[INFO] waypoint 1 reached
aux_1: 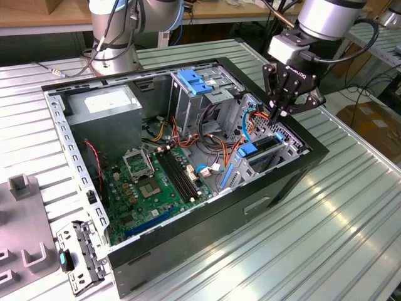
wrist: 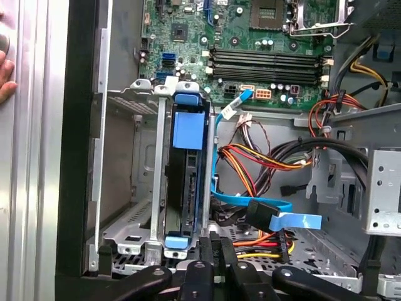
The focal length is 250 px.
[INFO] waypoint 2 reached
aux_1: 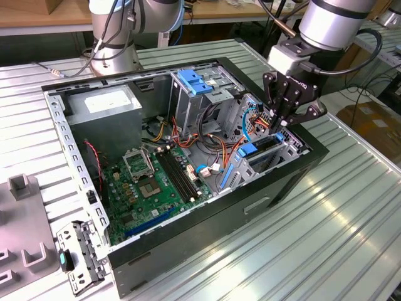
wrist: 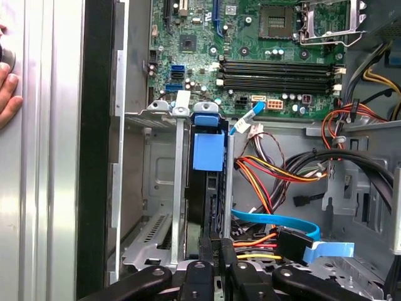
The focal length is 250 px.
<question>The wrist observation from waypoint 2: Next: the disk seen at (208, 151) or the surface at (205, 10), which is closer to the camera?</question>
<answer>The disk seen at (208, 151).</answer>
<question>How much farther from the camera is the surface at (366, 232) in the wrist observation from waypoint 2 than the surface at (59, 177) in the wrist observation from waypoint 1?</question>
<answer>3.2 inches.</answer>
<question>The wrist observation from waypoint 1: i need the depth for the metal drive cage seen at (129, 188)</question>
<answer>Approximately 12.4 inches.</answer>
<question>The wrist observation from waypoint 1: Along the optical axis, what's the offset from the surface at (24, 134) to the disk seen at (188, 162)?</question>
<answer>Approximately -6.2 inches.</answer>
